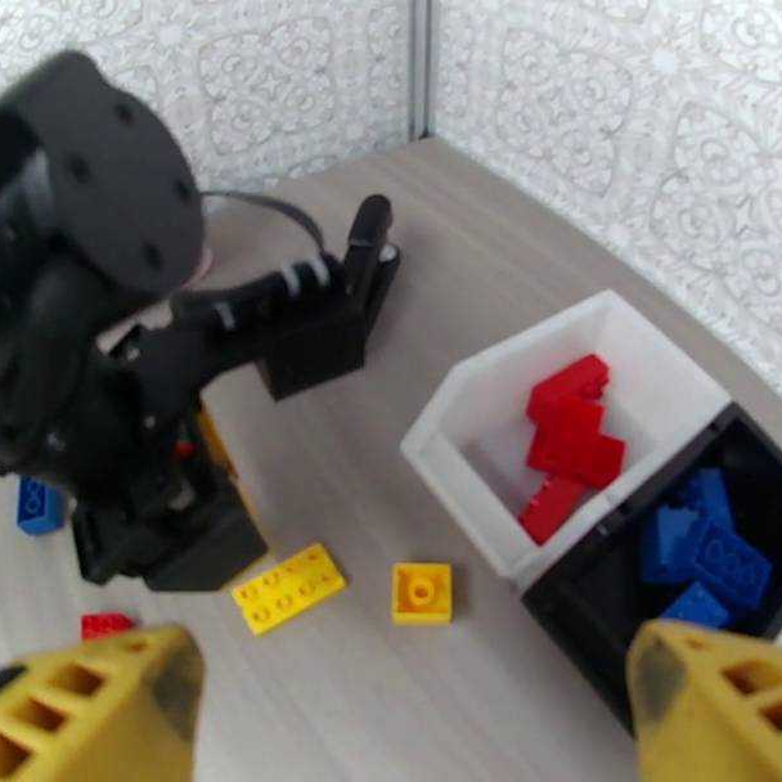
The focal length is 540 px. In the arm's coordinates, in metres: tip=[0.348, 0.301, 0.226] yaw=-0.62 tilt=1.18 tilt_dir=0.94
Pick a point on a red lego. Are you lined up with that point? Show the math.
Red lego: pixel (585, 376)
Spot straight below the gripper: (421, 735)
Offset right in the image ~ 0.118 m
Offset up in the image ~ 0.232 m
Image right, in the arm's axes = (cos(yaw), sin(yaw)) = (cos(-0.62), sin(-0.62)) = (0.814, -0.581)
Image up, in the arm's axes = (-sin(yaw), cos(yaw)) = (0.581, 0.814)
Move = offset right * image right + offset up * image up = 0.118 * (0.814, -0.581) + 0.232 * (0.581, 0.814) = (0.231, 0.120) m
Goal = tip + move = (0.348, 0.301) + (0.231, 0.120) = (0.579, 0.421) m
Distance to move = sqrt(0.231**2 + 0.120**2) = 0.260 m
Lined up (within 0.02 m)? 0.260 >= 0.02, so no
